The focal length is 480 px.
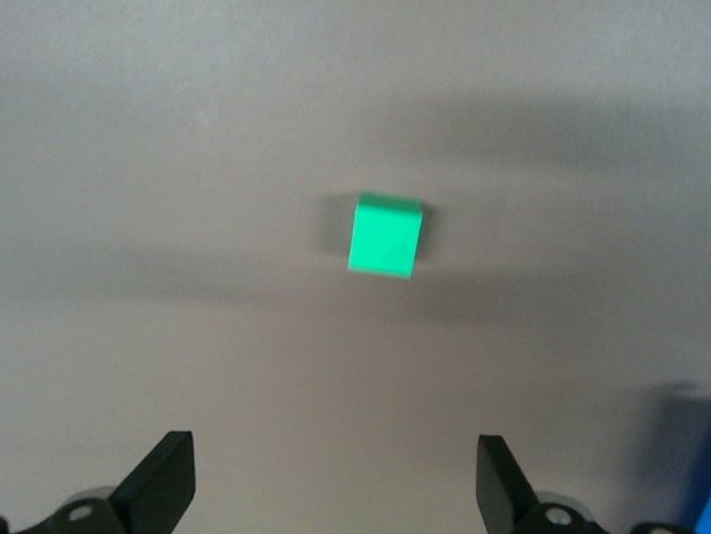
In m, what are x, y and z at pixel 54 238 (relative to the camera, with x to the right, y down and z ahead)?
(-0.189, -0.018, 0.305)

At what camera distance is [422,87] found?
0.257 m

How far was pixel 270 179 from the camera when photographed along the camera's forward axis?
0.281 meters

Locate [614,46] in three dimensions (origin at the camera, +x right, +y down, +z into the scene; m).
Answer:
(0.131, -0.112, 0.243)

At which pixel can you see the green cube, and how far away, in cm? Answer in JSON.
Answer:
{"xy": [384, 235], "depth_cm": 25.4}

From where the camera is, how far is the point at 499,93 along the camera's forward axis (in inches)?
10.04

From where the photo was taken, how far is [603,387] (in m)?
0.317

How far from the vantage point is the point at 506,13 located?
241 millimetres

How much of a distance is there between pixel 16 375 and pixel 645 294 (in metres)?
0.432

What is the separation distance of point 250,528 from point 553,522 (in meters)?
0.357

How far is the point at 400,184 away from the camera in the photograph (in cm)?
27.7

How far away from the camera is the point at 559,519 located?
0.329 feet

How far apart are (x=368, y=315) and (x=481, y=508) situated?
17.7cm

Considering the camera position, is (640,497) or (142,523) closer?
(142,523)

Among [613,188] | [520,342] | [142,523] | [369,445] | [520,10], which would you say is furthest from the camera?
[369,445]

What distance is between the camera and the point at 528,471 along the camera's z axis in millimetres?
349

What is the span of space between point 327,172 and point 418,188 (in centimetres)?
5.3

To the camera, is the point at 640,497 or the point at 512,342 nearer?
the point at 512,342
